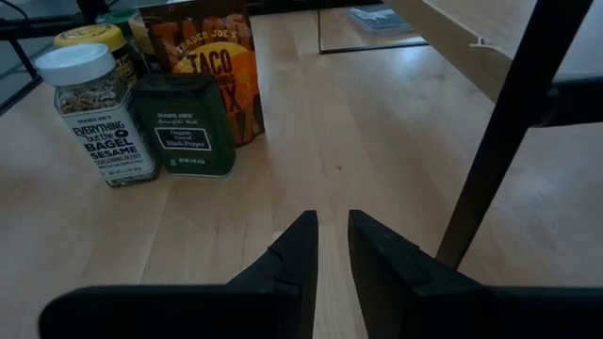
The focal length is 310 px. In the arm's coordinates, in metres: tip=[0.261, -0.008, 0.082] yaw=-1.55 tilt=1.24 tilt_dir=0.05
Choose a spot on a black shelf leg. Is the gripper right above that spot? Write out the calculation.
Black shelf leg: pixel (509, 123)
Where the gripper would land: (332, 333)
Gap right in the image ≈ 0.039 m
Gap up in the image ≈ -0.012 m, after correcting for the viewing angle (in raw pixels, the point is above the landing spot)
Image right, in the arm's axes = (cos(yaw), sin(yaw)) = (cos(-1.55), sin(-1.55)) = (0.021, -1.000)
Image up, in the arm's axes = (-sin(yaw), cos(yaw)) = (1.000, 0.021)
Move = gap right × image right + gap up × image up = 0.039 × (0.021, -1.000) + (-0.012) × (1.000, 0.021) = (-0.011, -0.039) m
Target = tip + move = (0.261, -0.008) + (-0.011, -0.039) = (0.250, -0.047) m
Distance to move = √((-0.011)² + (-0.039)²) = 0.041 m
Lined up (within 0.02 m)? 0.041 ≥ 0.02, so no
